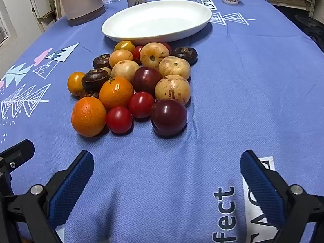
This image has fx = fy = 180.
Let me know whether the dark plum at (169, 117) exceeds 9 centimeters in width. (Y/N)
N

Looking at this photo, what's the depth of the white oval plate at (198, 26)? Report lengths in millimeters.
308 millimeters

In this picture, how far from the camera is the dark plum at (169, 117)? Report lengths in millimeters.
178 millimeters

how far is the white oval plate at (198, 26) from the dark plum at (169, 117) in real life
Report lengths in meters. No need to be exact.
0.21 meters

